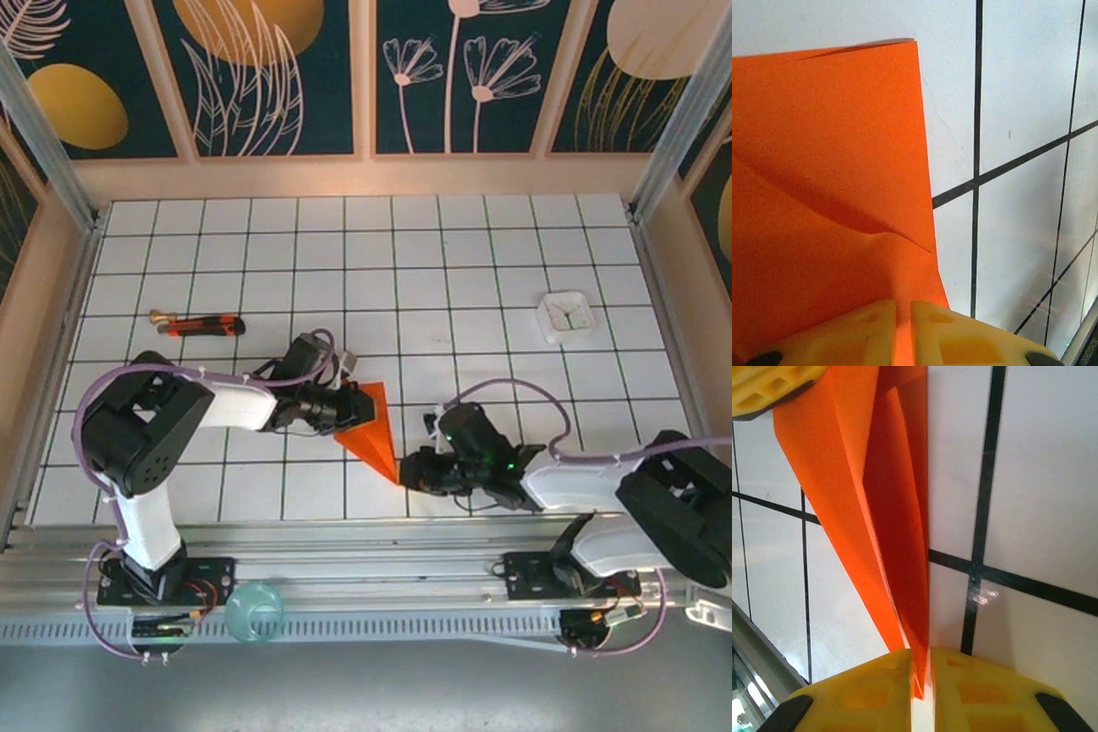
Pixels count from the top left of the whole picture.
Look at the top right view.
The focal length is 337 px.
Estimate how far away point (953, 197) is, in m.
0.111
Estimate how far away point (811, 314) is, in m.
0.075
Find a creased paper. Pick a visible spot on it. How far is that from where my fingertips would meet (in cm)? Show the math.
Where the fingertips would meet: pixel (900, 317), depth: about 9.4 cm
Creased paper: pixel (796, 175), depth: about 6.6 cm
Forward = object depth - fingertip depth = 6.6 - 9.4 = -2.8 cm
Right of the fingertips: about -2.1 cm
Down from the fingertips: about -3.8 cm
Distance = sqrt(forward^2 + right^2 + down^2) = sqrt((-2.8)^2 + (-2.1)^2 + (-3.8)^2) = 5.2 cm
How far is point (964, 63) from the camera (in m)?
0.102
